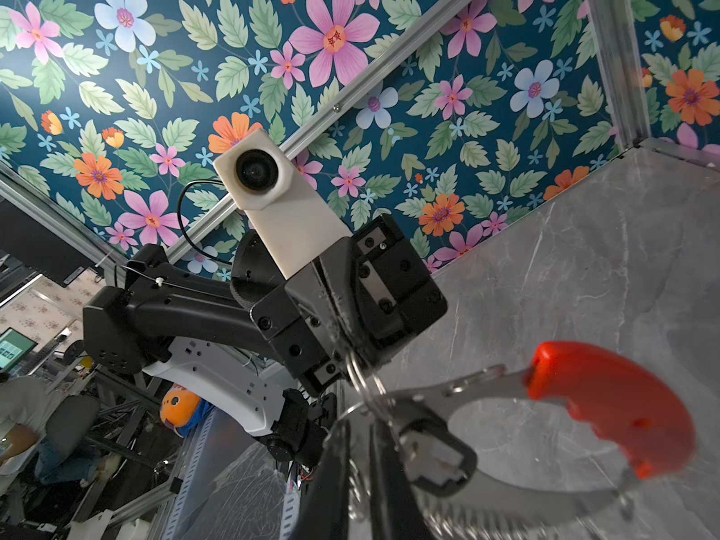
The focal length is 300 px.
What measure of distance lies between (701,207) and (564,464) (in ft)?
1.282

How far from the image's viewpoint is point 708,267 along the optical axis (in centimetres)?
37.9

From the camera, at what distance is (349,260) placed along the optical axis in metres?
0.152

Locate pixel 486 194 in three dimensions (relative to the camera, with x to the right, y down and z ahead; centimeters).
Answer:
(28.2, -15.9, 67.4)

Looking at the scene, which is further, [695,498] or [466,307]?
[466,307]

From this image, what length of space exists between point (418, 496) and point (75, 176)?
2.622ft

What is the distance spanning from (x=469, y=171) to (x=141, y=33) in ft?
2.098

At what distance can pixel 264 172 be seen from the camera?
0.162m

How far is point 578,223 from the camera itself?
1.768 ft

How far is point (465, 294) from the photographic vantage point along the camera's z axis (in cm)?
59.9

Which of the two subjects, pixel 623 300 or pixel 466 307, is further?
pixel 466 307

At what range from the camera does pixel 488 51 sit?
1.740ft

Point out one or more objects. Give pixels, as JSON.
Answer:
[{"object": "keys", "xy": [434, 460]}]

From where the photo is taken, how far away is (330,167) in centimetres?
62.5

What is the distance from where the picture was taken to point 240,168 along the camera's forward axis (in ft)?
0.514

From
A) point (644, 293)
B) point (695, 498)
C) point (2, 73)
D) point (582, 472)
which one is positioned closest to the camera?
point (695, 498)

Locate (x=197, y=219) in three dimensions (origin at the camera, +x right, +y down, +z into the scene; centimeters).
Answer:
(-35.6, -10.5, 65.9)

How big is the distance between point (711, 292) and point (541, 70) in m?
0.423
